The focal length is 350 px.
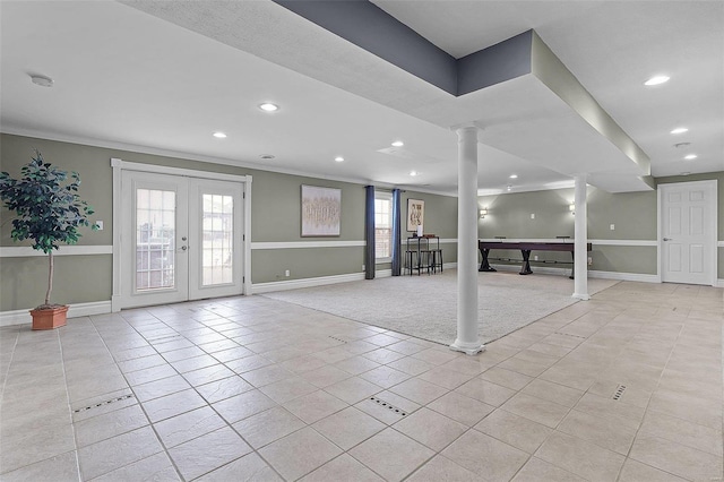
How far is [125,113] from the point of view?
3.78 metres

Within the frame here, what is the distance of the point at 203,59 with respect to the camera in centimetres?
262

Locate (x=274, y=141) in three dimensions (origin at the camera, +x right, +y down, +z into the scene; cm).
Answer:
(-123, -139, 493)

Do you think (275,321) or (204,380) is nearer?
(204,380)

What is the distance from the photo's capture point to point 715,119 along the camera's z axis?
3.98 meters

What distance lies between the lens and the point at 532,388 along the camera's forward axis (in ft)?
8.36

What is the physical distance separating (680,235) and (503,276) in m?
3.74

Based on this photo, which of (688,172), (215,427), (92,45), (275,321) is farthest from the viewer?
(688,172)

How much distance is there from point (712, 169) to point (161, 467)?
991cm

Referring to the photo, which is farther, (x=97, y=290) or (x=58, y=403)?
(x=97, y=290)

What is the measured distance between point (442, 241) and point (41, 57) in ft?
32.4

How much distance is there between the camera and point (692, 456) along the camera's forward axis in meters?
1.77

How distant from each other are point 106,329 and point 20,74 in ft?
8.79

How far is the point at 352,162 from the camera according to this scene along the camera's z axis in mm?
6340

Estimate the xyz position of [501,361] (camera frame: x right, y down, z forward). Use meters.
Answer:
(1.23, 1.06, 3.10)

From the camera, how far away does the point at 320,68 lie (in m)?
2.12

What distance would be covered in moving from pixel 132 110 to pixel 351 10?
2953mm

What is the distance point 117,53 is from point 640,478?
3999mm

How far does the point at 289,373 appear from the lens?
2797 millimetres

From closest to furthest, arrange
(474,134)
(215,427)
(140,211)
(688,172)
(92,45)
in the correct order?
(215,427) < (92,45) < (474,134) < (140,211) < (688,172)

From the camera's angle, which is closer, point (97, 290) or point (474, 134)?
point (474, 134)

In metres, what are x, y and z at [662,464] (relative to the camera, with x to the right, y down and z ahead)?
(1.46, 1.08, 1.71)

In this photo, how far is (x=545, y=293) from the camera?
654 cm
